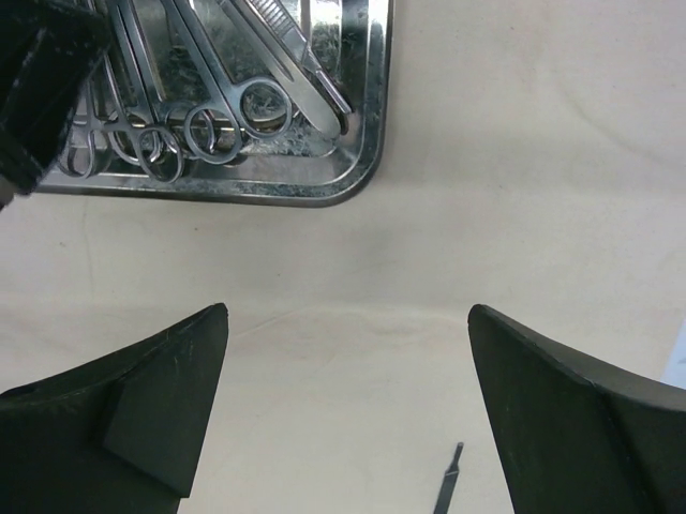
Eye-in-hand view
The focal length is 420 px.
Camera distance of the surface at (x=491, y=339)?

The surface at (x=491, y=339) sits about 12.6 centimetres away.

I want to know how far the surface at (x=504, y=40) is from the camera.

I'd estimate 17.9 centimetres.

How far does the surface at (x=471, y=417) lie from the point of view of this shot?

Estimated at 28.5 centimetres.

